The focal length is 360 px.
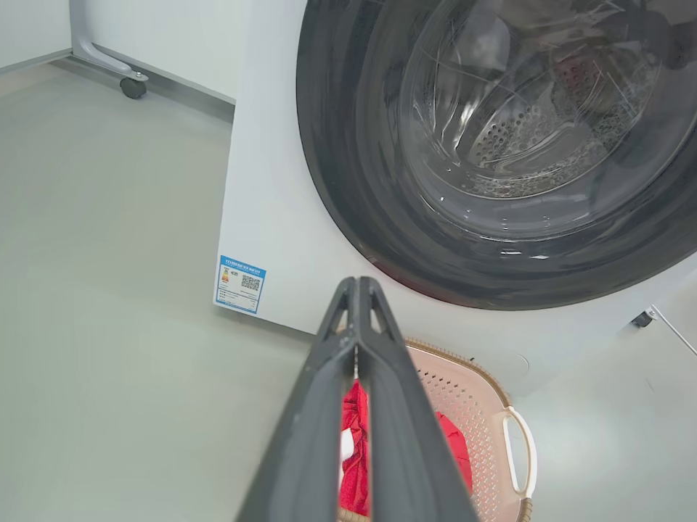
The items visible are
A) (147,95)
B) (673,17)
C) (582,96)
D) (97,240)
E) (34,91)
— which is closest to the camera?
(673,17)

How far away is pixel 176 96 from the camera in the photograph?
118.2cm

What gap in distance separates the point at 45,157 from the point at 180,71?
0.549 metres

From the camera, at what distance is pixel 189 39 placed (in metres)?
1.072

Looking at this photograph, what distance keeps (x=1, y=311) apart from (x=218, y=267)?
316 mm

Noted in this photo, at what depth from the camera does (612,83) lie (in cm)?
34.7

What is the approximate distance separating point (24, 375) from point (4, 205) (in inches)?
14.68

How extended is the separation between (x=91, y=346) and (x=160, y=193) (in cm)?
41.2

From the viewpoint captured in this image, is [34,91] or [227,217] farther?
[34,91]

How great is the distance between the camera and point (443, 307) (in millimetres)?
514

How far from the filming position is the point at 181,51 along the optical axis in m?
1.099

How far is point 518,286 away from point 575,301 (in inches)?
3.22

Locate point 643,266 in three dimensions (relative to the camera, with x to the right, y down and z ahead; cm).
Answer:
(35.3, 0.6, 40.5)

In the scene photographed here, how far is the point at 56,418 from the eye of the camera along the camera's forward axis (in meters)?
0.427

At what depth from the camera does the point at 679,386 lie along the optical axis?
3.183 ft

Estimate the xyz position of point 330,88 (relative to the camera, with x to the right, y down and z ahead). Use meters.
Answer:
(-0.016, -0.162, 0.336)

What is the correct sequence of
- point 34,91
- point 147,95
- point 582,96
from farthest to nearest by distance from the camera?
point 147,95
point 34,91
point 582,96

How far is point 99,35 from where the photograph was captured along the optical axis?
1100 millimetres

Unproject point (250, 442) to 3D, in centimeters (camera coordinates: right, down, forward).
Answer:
(-13.8, 25.8, 48.6)

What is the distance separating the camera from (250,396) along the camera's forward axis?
1.757 ft

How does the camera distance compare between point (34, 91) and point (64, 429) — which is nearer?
point (64, 429)

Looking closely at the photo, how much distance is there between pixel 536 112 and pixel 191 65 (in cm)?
111.3

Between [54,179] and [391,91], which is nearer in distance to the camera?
[391,91]
